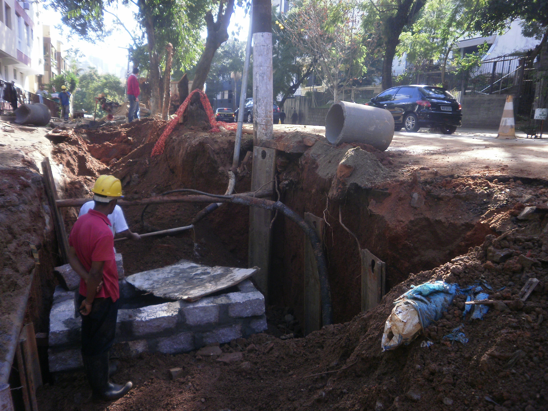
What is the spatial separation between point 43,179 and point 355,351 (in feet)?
13.7

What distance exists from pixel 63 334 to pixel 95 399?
606 mm

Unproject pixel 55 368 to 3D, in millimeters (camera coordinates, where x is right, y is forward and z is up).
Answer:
(-1896, 3365, -1413)

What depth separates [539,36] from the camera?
16438 mm

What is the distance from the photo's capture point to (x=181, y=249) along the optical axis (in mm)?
6020

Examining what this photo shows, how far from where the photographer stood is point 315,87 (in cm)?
3033

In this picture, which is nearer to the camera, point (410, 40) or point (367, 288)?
point (367, 288)

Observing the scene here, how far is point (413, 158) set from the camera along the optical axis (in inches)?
205

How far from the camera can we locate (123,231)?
396 centimetres

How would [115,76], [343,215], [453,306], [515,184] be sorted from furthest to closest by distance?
[115,76]
[343,215]
[515,184]
[453,306]

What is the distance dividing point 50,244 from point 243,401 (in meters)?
2.91

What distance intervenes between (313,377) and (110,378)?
183cm

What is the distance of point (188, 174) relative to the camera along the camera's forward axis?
25.9 feet

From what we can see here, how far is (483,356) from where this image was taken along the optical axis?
1.88 m

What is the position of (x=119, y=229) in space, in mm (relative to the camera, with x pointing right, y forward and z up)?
(-1553, 3887, -239)

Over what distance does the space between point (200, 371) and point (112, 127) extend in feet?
37.7

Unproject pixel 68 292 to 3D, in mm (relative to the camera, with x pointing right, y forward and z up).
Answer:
(-2052, 3869, -871)

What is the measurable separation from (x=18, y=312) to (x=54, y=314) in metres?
0.77

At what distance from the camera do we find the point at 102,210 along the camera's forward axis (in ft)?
10.2

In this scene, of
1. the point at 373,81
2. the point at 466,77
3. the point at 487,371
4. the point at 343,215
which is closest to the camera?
the point at 487,371

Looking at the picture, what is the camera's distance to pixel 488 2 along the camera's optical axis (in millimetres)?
14945

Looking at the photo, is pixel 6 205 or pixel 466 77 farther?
pixel 466 77
